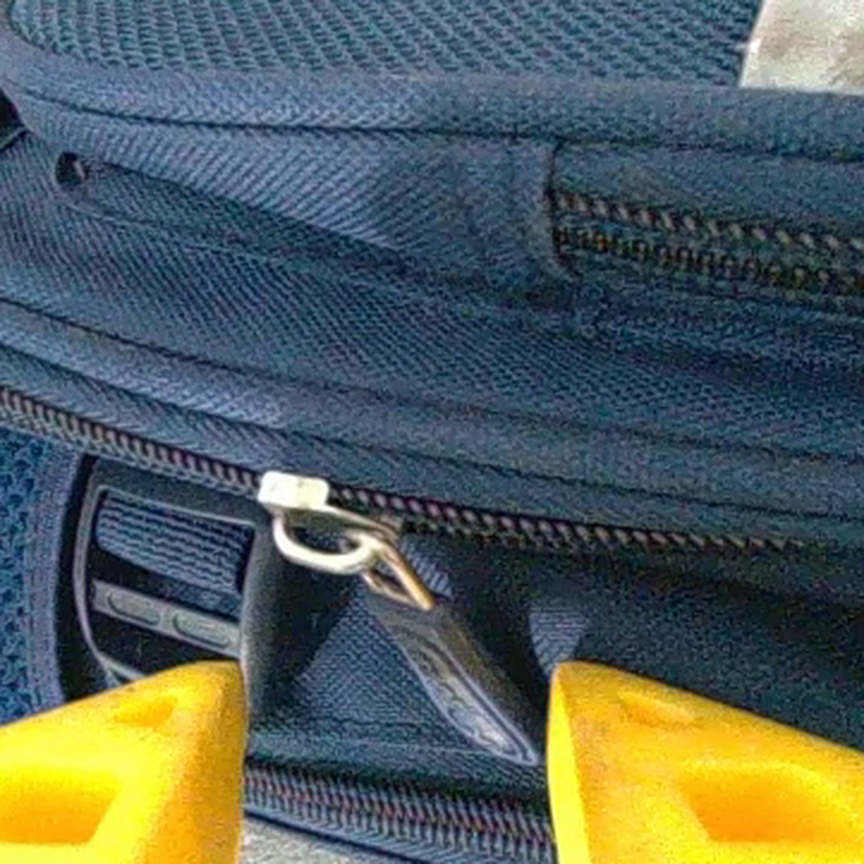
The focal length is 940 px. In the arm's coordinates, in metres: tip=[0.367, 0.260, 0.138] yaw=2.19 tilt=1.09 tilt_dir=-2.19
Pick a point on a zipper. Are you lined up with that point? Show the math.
Zipper: at (661, 242)
Spot straight below the gripper: (433, 717)
Gap right in the picture ≈ 0.038 m
Gap up in the picture ≈ 0.028 m
Picture right, in the arm's axes = (cos(yaw), sin(yaw)) = (cos(2.19), sin(2.19)) = (-0.580, 0.814)
Picture up, in the arm's axes = (-sin(yaw), cos(yaw)) = (-0.814, -0.580)
Move = gap right × picture right + gap up × picture up = 0.038 × (-0.580, 0.814) + 0.028 × (-0.814, -0.580) = (-0.045, 0.015) m
Target = tip + move = (0.367, 0.260) + (-0.045, 0.015) = (0.322, 0.275) m
Length of the move = √((-0.045)² + 0.015²) = 0.047 m
Lined up (within 0.02 m)? 0.047 ≥ 0.02, so no
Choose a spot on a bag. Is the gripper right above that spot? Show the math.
Bag: at (501, 166)
Spot straight below the gripper: (433, 717)
Gap right in the picture ≈ 0.029 m
Gap up in the picture ≈ 0.034 m
Picture right, in the arm's axes = (cos(yaw), sin(yaw)) = (cos(2.19), sin(2.19)) = (-0.580, 0.814)
Picture up, in the arm's axes = (-sin(yaw), cos(yaw)) = (-0.814, -0.580)
Move = gap right × picture right + gap up × picture up = 0.029 × (-0.580, 0.814) + 0.034 × (-0.814, -0.580) = (-0.044, 0.004) m
Target = tip + move = (0.367, 0.260) + (-0.044, 0.004) = (0.323, 0.264) m
Length of the move = √((-0.044)² + 0.004²) = 0.044 m
Lined up (within 0.02 m)? 0.044 ≥ 0.02, so no
